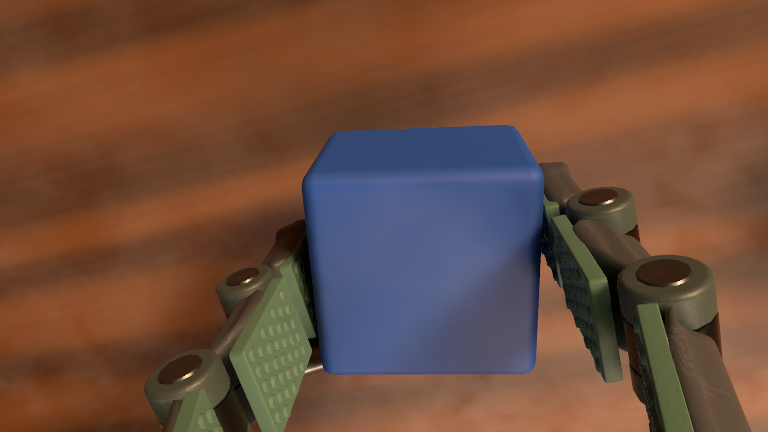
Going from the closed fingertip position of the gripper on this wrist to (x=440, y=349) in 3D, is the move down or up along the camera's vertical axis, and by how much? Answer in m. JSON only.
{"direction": "down", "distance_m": 0.025}

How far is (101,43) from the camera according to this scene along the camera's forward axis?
226 mm

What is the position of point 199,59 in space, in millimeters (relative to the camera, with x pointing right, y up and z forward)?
(-71, 60, 225)

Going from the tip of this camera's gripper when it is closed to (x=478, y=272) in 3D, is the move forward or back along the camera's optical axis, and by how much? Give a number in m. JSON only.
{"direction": "back", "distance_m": 0.021}

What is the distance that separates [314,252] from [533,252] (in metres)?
0.055

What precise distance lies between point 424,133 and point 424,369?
0.225 ft

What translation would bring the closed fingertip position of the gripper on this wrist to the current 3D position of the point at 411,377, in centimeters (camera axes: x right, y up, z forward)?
(0.1, -6.3, 10.2)

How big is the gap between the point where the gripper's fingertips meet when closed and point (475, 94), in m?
0.081

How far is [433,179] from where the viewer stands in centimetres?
14.1

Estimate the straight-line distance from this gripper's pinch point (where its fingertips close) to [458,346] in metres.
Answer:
0.028

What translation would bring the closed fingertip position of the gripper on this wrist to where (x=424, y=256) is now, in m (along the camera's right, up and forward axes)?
(-0.001, 0.001, -0.021)

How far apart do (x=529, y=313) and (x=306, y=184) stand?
0.217 ft

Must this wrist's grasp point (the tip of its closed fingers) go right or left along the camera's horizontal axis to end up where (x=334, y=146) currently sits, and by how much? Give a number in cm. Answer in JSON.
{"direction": "left", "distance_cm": 2.6}

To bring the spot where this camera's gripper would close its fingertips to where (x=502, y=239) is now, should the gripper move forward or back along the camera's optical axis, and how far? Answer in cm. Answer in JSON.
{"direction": "back", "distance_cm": 2.4}

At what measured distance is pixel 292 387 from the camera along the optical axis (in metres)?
0.142

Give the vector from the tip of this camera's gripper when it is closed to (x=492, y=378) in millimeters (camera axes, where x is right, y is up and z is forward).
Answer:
(38, -63, 99)

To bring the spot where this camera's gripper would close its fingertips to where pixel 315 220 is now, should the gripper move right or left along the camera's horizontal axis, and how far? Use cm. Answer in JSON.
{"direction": "left", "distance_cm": 2.9}

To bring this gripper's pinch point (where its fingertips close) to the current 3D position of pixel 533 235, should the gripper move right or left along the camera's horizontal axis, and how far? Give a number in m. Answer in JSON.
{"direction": "right", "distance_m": 0.025}

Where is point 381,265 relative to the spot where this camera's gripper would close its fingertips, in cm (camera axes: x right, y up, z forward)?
(-1.2, -0.1, -1.9)

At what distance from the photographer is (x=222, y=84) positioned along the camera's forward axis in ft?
0.749
